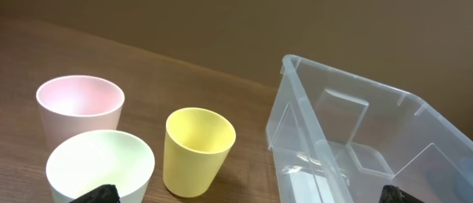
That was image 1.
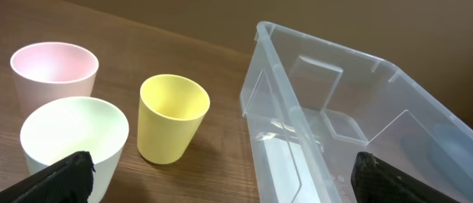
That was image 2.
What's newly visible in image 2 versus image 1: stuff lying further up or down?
Down

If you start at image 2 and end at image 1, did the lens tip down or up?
Up

